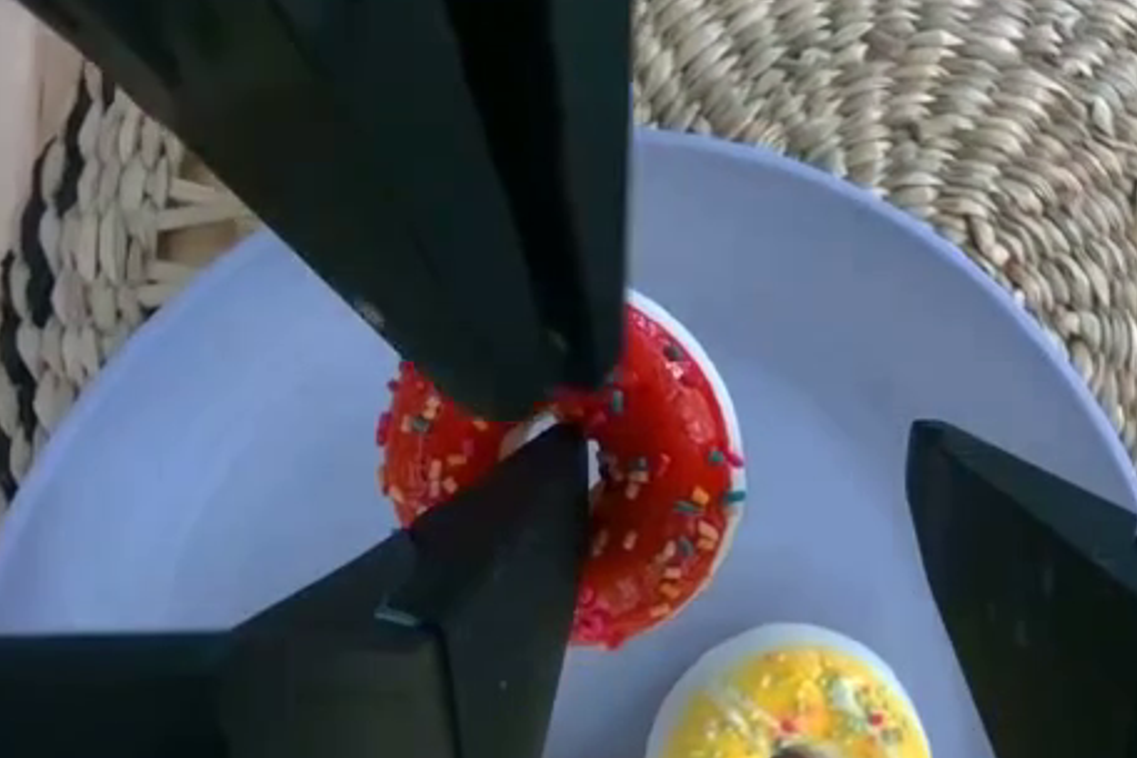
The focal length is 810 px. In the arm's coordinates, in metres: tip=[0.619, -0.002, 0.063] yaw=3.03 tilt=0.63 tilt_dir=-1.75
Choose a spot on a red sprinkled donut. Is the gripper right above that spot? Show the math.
Red sprinkled donut: at (654, 494)
Where the gripper would land: (767, 464)
Gap right in the picture ≈ -0.016 m
Gap up in the picture ≈ -0.005 m
Picture right, in the arm's axes = (cos(yaw), sin(yaw)) = (cos(3.03), sin(3.03)) = (-0.994, 0.111)
Picture up, in the arm's axes = (-sin(yaw), cos(yaw)) = (-0.111, -0.994)
Move = gap right * picture right + gap up * picture up = -0.016 * (-0.994, 0.111) + (-0.005) * (-0.111, -0.994) = (0.016, 0.003) m
New position = tip + move = (0.619, -0.002) + (0.016, 0.003) = (0.635, 0.001) m
Length of the move = sqrt(0.016^2 + 0.003^2) = 0.016 m
Lined up (within 0.02 m)? 0.016 < 0.02, so yes
